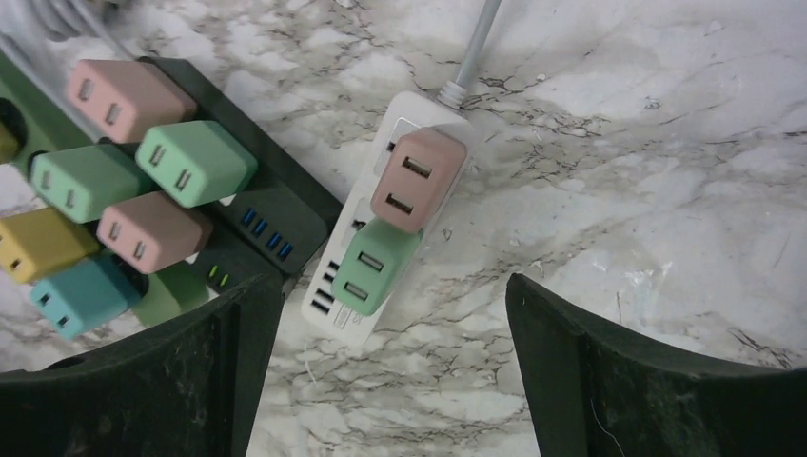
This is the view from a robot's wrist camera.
Would the yellow plug at pixel <46, 243> lead if the pink USB plug at pixel <429, 154> and the yellow plug at pixel <46, 243> got reeled in toward the camera together? no
To guide a person at the camera from the yellow plug at pixel <46, 243> to the white power strip, do I say go right or left? right
Seen from in front of a backlit sign showing this photo, does the yellow plug at pixel <46, 243> appear to the right or left of the white power strip? left
